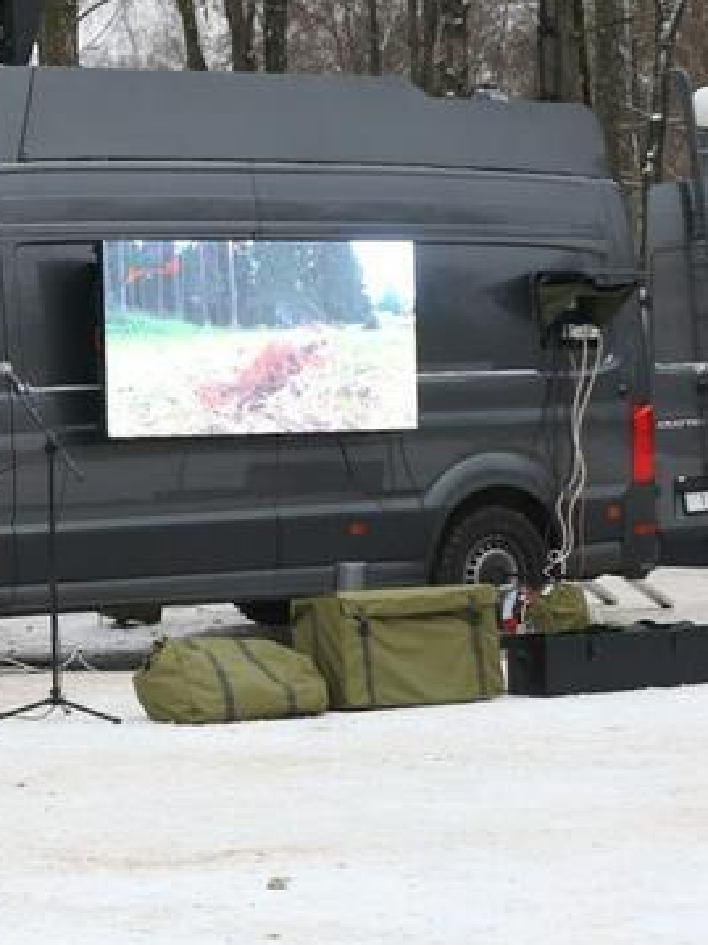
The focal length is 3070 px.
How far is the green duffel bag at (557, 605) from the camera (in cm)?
1440.6
